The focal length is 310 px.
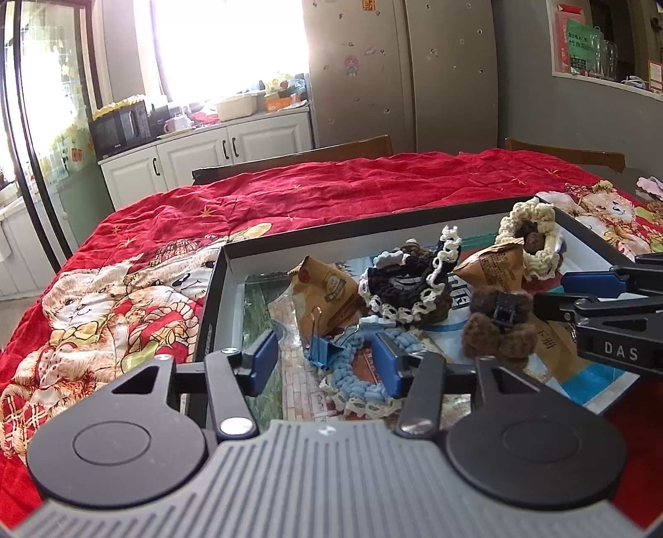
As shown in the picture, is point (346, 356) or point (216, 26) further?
point (216, 26)

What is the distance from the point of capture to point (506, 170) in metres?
0.455

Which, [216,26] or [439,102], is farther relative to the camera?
[216,26]

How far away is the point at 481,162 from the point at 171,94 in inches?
84.77

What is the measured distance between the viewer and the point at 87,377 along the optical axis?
17.7 centimetres

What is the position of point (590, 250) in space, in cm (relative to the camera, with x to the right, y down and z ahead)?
(24.0, -1.1, 20.6)

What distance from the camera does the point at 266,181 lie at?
48.4cm

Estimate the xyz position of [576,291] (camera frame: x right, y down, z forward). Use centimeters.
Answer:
(17.1, 2.0, 16.2)

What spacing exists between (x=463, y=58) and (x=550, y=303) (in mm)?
1429

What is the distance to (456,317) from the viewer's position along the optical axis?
0.196 meters

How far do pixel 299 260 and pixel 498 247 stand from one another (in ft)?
0.515

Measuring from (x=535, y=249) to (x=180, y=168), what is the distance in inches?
71.83

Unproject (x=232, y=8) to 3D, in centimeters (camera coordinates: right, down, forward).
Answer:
(-64.7, -172.5, 147.7)

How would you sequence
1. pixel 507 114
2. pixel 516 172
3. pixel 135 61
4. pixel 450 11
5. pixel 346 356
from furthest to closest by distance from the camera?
pixel 135 61, pixel 507 114, pixel 450 11, pixel 516 172, pixel 346 356

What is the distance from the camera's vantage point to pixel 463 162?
1.627 feet

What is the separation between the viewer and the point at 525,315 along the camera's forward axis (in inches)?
6.00

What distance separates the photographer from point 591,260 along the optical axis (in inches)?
8.08

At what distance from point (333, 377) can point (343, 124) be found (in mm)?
1286

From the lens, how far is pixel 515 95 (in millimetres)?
1139

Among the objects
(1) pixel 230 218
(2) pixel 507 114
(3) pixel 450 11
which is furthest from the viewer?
(2) pixel 507 114

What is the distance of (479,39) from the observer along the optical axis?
1.041 meters

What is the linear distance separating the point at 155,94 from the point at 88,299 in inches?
82.26

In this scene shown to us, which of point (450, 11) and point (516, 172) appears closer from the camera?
point (516, 172)
